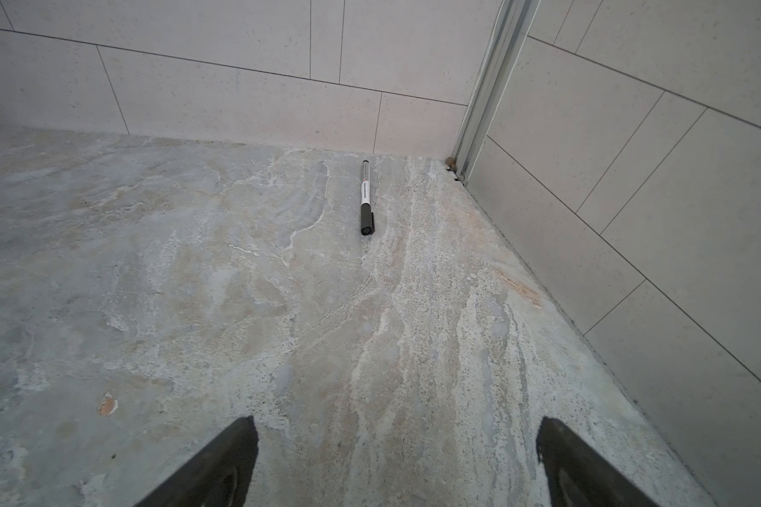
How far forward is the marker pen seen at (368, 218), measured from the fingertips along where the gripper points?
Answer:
21.9 cm
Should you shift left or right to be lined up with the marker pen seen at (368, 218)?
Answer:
left
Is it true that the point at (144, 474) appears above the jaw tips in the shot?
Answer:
no
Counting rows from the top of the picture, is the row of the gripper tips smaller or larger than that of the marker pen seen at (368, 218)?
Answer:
larger
